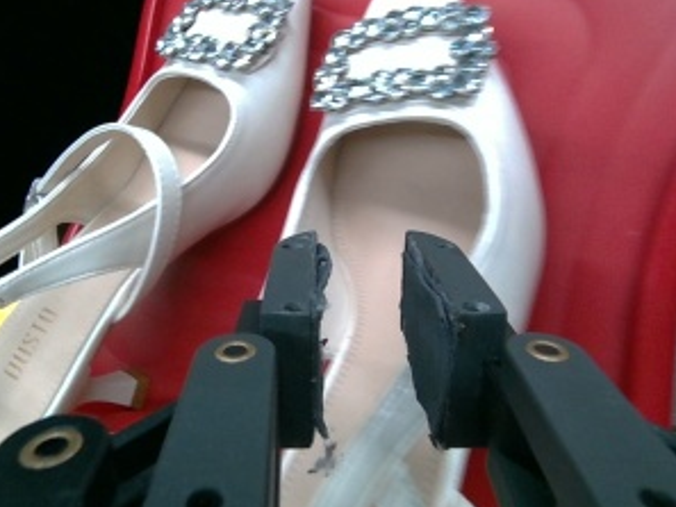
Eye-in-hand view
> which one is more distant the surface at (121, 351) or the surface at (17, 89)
The surface at (17, 89).
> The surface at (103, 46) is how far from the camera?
112.2 centimetres.
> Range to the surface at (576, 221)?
16.0 centimetres.
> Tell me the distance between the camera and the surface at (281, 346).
7.9 centimetres.
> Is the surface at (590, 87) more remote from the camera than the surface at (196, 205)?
No.
